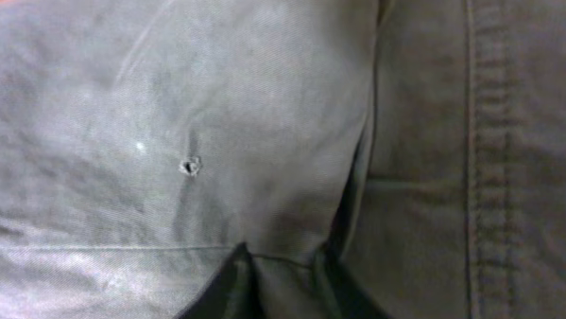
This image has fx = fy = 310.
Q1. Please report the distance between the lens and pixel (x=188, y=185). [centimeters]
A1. roughly 11.9 cm

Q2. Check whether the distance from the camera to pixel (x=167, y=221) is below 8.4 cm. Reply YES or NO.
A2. NO

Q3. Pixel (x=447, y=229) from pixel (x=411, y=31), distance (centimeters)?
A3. roughly 8.0 cm

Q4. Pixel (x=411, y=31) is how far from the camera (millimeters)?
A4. roughly 126 mm

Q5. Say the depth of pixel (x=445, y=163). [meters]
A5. roughly 0.113 m

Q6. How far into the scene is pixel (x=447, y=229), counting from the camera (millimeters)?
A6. roughly 108 mm

